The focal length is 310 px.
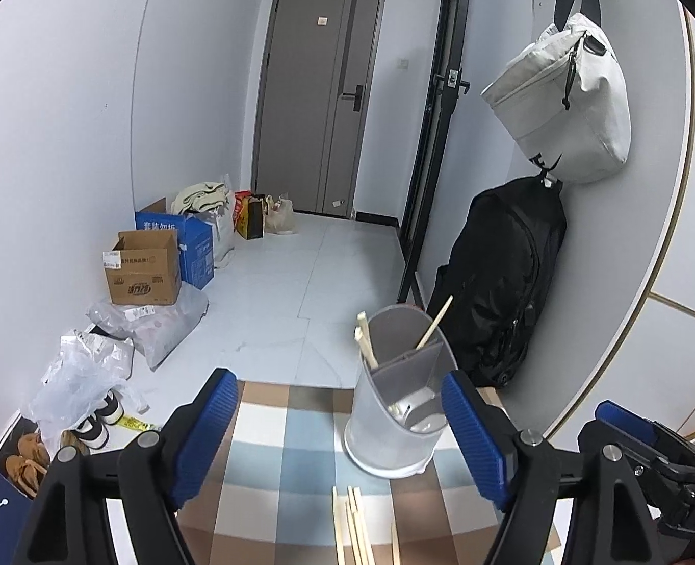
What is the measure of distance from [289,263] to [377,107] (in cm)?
140.8

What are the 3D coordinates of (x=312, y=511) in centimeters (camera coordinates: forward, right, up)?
(26.7, -3.5, -24.1)

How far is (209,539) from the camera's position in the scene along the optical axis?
0.210m

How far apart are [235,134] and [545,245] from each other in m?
2.251

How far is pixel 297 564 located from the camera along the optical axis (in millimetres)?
208

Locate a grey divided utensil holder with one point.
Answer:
[397, 406]

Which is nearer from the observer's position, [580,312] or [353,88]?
[580,312]

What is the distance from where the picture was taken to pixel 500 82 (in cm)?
32.8

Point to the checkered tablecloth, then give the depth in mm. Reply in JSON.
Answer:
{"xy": [278, 462], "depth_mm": 315}

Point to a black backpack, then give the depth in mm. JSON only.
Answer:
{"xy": [502, 278], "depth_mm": 462}

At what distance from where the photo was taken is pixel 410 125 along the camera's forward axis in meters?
2.171

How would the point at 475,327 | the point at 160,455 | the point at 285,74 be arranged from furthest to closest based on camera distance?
the point at 285,74
the point at 475,327
the point at 160,455

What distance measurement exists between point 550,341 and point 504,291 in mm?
144

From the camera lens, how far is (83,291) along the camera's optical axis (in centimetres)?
80.0

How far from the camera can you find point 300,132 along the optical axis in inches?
88.72

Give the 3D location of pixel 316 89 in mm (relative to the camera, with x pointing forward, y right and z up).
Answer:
(2080, -223, 1488)

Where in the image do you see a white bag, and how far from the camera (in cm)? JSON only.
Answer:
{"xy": [563, 95], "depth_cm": 27.3}

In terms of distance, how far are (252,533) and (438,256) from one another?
4.039 ft

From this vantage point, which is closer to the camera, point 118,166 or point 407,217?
point 118,166

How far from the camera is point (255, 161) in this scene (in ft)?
7.758

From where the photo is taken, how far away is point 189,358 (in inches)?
37.85
